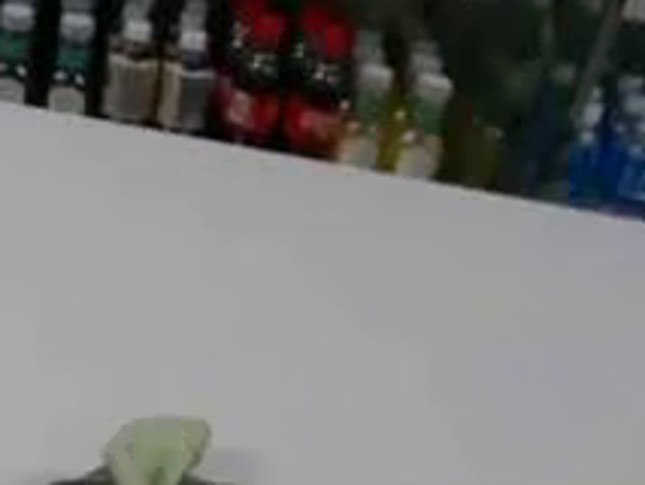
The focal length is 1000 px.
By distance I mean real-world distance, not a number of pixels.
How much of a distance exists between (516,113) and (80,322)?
980 mm

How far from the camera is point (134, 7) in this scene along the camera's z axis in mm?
1248

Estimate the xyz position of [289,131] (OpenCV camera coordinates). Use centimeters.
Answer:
(-4.6, -13.7, 126.5)

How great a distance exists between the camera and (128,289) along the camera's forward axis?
0.968ft

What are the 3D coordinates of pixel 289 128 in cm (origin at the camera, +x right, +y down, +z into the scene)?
(-4.6, -14.1, 126.3)

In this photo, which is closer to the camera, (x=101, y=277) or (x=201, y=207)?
(x=101, y=277)

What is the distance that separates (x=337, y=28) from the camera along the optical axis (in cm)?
123.6

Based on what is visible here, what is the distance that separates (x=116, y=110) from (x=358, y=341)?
981mm

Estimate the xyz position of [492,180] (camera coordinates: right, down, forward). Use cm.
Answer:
(18.9, -7.2, 123.6)

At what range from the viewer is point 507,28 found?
1.22 m

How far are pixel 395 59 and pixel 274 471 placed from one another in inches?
45.69

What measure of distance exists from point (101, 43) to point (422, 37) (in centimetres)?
42.6

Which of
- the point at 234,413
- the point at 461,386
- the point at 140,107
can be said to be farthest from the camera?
the point at 140,107

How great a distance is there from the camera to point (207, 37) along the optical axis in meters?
1.24

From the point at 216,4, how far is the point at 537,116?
0.43m

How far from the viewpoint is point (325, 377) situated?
0.29 metres

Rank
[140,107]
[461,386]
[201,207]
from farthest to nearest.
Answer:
[140,107] > [201,207] > [461,386]

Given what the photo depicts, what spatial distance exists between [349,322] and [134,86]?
956mm

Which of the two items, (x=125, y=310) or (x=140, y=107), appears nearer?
(x=125, y=310)

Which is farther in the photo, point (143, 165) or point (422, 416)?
point (143, 165)

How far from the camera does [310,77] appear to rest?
123.6 cm

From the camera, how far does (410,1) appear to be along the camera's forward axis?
4.616 ft

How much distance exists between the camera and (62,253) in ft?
0.99
